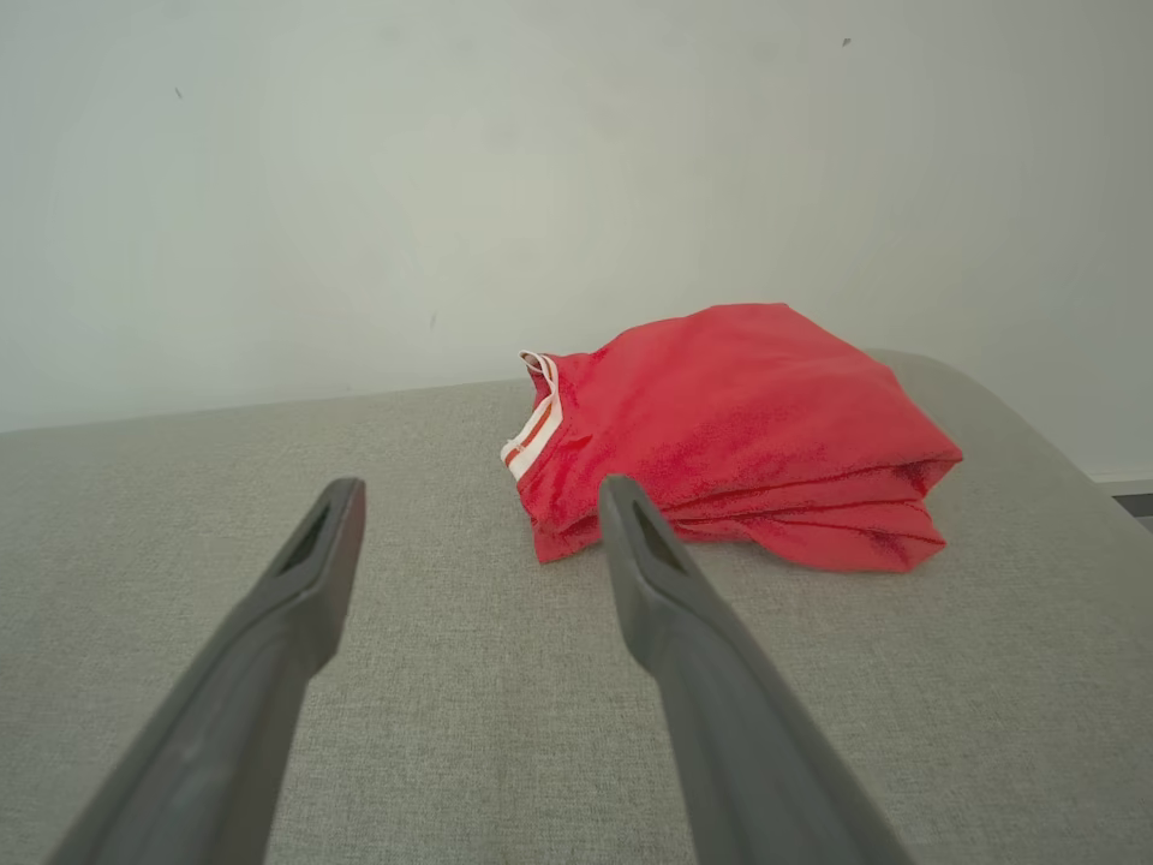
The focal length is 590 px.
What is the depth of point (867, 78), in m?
0.47
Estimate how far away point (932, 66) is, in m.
0.46
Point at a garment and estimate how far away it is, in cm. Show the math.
Position in the image: (775, 442)
Endpoints: (523, 427), (951, 441)
Apparent size = sqrt((951 - 523)^2 + (441 - 427)^2) = 428 px
True size ≈ 19.7 cm
Depth = focal length * true size / apparent size = 590 * 19.7 / 428 = 27.2 cm
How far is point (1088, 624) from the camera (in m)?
0.25
